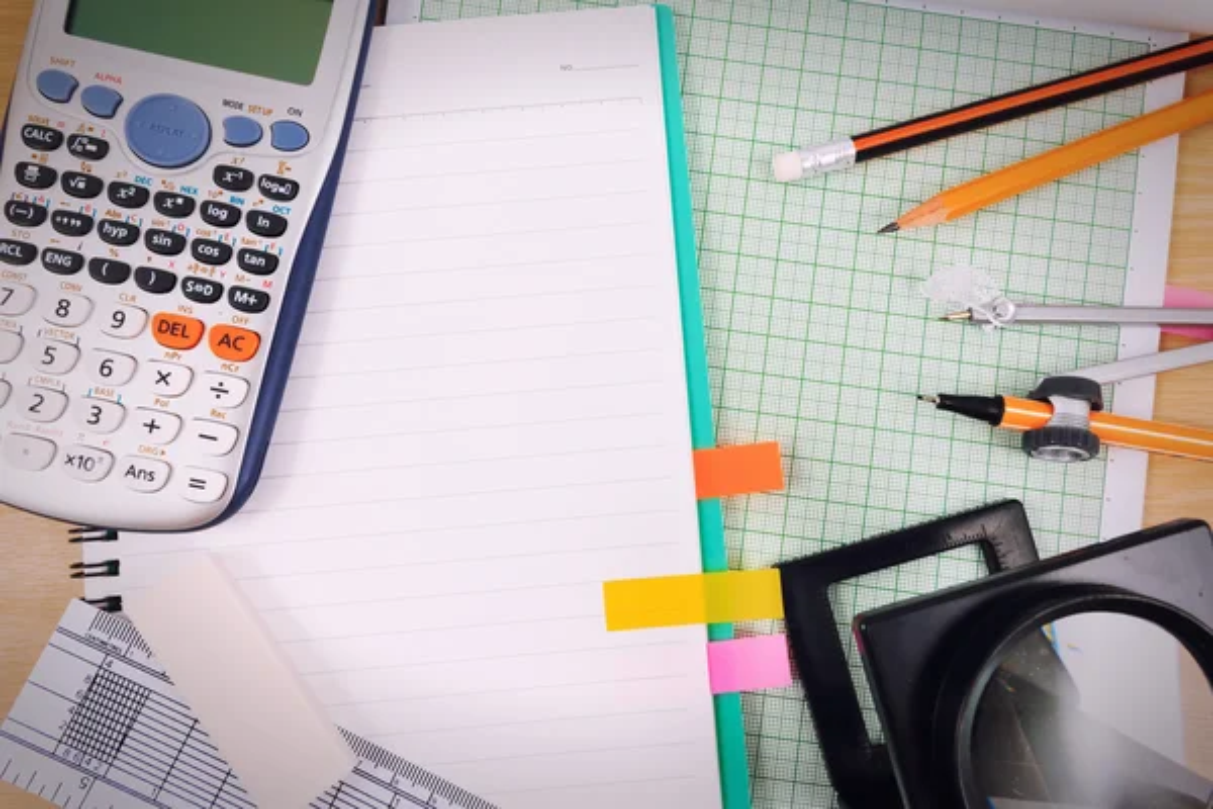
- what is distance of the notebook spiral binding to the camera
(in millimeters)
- 341 mm
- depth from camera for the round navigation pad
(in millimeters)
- 332 mm
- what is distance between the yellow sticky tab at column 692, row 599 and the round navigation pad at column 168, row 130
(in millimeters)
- 171 mm
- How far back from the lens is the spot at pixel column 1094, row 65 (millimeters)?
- 359 mm
